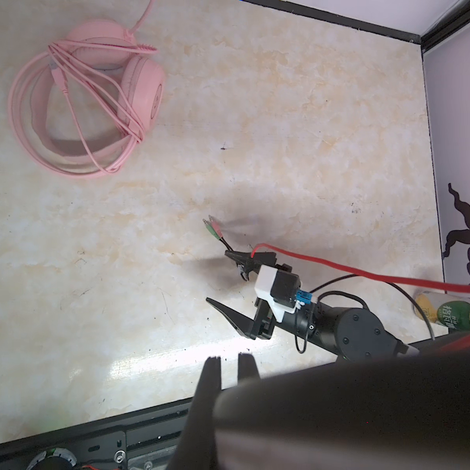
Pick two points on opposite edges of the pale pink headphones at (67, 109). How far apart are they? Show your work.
Real size: about 24.5 cm
Edges: (13, 129), (165, 74)
Size in the image = sqrt((165 - 13)^2 + (129 - 74)^2) = 162 px
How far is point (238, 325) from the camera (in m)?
0.362
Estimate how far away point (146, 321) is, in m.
0.438
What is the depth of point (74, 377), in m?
0.400
